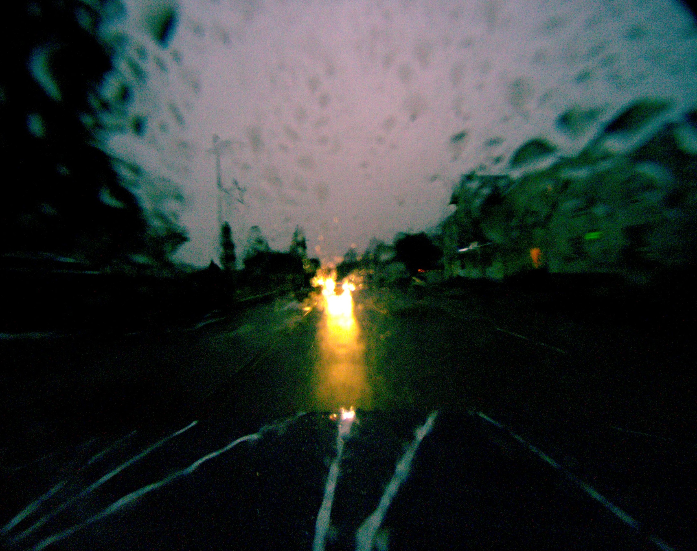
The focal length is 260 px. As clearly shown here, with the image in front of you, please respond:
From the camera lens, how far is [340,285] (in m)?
29.9

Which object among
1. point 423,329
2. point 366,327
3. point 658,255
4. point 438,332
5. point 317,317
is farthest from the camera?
point 658,255

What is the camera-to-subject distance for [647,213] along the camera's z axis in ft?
44.6

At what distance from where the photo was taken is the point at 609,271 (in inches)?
606

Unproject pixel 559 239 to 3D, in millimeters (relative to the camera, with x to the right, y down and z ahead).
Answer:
(15242, -2577, 18691)

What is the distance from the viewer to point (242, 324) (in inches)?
390

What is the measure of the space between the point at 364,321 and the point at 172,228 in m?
7.32

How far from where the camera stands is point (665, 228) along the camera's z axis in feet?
42.3

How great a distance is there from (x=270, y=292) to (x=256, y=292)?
175 inches

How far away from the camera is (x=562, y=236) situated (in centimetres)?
1844

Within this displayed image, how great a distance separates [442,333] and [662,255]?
14.4 m

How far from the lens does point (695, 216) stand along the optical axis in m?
11.9

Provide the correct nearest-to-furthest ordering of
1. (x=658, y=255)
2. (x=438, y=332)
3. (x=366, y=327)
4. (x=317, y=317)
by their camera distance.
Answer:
1. (x=438, y=332)
2. (x=366, y=327)
3. (x=317, y=317)
4. (x=658, y=255)

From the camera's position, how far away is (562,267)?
18.5m

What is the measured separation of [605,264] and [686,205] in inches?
172

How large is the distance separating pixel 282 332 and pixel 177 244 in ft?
15.0

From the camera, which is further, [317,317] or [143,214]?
[317,317]

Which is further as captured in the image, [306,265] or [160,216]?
[306,265]

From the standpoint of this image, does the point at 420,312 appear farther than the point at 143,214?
Yes

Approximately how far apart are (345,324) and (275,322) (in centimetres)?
293

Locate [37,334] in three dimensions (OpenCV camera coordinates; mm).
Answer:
(-11924, 2274, 9763)

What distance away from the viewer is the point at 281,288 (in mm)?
26801

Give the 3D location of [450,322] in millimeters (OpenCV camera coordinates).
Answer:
(3835, 1802, 9678)
